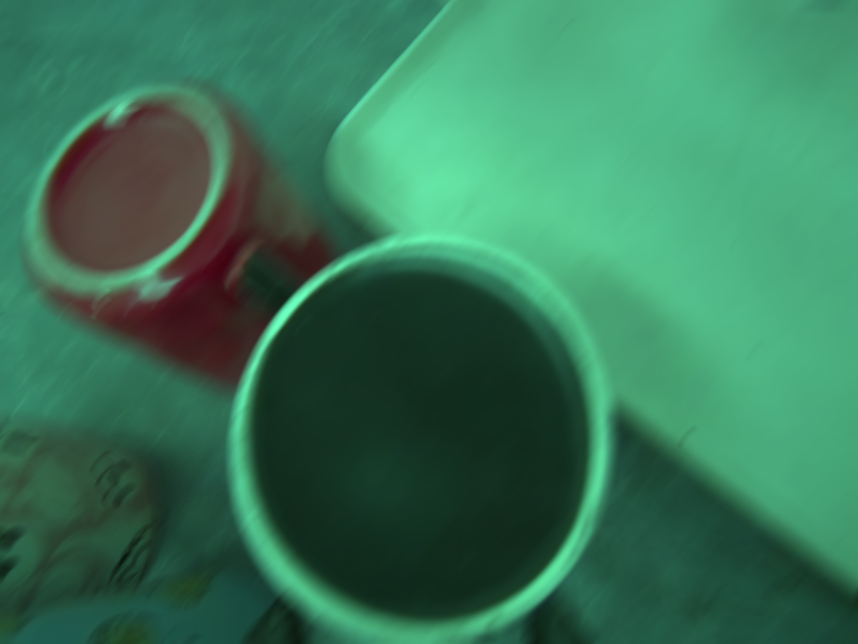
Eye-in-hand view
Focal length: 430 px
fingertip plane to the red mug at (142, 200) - 8 cm
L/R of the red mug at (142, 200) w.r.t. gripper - left
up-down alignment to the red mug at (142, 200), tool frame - 7 cm up
